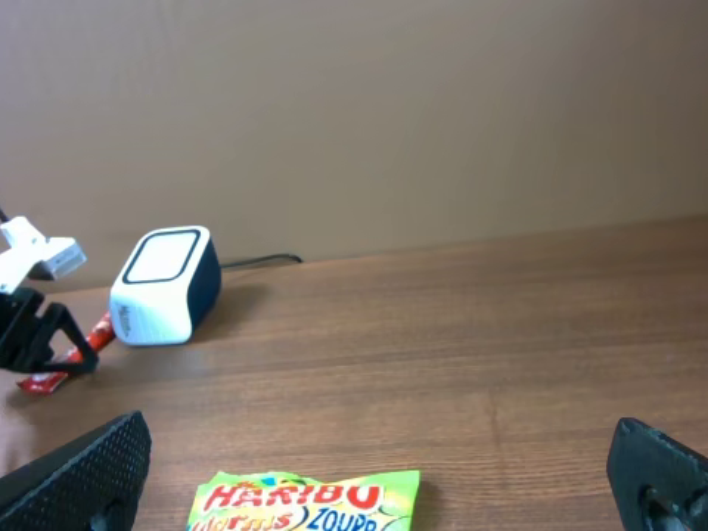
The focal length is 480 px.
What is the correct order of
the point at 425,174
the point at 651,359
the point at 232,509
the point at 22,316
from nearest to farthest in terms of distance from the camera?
the point at 232,509 → the point at 651,359 → the point at 22,316 → the point at 425,174

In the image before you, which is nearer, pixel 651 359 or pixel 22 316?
pixel 651 359

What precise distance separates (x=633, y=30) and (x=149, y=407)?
613mm

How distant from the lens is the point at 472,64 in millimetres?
523

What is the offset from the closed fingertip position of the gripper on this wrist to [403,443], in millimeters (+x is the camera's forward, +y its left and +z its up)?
(242, -31, -91)

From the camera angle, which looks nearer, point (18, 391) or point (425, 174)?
point (18, 391)

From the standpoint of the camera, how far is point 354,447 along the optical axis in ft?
1.12

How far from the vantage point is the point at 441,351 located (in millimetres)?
426

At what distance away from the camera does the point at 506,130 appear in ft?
1.81

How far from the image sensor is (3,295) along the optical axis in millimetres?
400

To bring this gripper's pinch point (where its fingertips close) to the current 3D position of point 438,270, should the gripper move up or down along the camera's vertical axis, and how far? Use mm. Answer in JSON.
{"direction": "up", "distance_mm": 28}

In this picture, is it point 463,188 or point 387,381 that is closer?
point 387,381

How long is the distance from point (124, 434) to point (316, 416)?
0.30 m

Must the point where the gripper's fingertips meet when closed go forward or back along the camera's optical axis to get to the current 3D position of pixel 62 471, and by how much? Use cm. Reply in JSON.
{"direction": "back", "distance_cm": 2.2}

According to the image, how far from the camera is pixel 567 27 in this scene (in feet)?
1.64

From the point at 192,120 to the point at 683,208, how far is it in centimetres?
61.5

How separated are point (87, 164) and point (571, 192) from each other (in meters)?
0.60

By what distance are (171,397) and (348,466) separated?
0.615 feet

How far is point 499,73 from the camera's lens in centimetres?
52.5

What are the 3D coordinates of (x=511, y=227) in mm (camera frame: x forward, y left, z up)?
(607, -204, 49)

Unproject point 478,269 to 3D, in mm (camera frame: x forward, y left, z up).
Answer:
(556, -147, -4)

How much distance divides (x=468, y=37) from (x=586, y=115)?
0.17 m

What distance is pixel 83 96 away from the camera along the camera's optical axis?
56.9 centimetres

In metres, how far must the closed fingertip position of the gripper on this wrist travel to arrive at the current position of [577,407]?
0.30

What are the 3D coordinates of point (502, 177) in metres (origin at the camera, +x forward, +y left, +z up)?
(0.578, -0.183, 0.108)

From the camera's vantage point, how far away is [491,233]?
612 mm

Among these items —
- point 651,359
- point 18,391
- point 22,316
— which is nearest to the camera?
point 651,359
